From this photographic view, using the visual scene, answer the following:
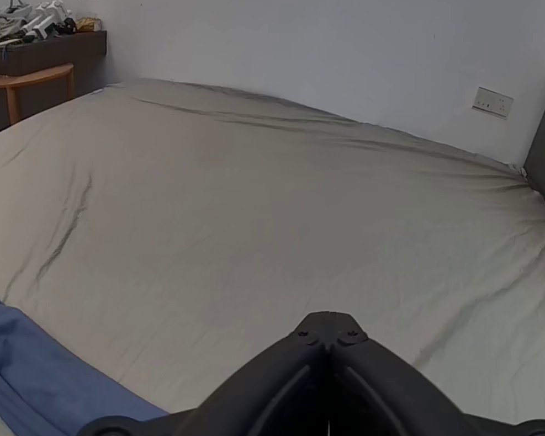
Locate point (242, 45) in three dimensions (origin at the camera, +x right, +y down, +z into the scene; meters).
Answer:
(-0.164, -0.766, 1.271)

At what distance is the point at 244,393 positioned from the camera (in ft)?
0.23

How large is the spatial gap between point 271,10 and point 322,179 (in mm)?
853

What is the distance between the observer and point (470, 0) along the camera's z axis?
33.55 inches

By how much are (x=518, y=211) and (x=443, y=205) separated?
1.037ft

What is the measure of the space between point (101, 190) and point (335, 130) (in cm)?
84.5

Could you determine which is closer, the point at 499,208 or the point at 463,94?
the point at 499,208

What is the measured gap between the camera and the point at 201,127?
101.9 centimetres

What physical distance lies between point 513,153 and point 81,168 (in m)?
1.65

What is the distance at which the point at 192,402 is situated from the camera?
13.68 inches

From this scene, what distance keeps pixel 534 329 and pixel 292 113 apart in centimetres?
111.2

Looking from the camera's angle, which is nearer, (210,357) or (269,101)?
(210,357)

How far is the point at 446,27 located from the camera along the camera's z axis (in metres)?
0.95

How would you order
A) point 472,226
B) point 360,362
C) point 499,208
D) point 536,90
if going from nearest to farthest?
point 360,362 < point 472,226 < point 499,208 < point 536,90

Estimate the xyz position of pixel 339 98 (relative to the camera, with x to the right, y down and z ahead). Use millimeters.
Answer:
(280, -519, 1267)

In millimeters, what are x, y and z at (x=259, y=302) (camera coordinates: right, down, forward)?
(-23, 133, 489)

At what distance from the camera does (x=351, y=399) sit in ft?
0.25

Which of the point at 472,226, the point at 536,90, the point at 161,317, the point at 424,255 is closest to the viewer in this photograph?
the point at 161,317

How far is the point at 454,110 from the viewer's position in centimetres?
112.2

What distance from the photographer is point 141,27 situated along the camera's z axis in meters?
1.36

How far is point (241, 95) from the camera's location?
131.9 centimetres

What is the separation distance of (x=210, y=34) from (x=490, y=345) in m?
1.53

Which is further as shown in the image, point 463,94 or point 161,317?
point 463,94
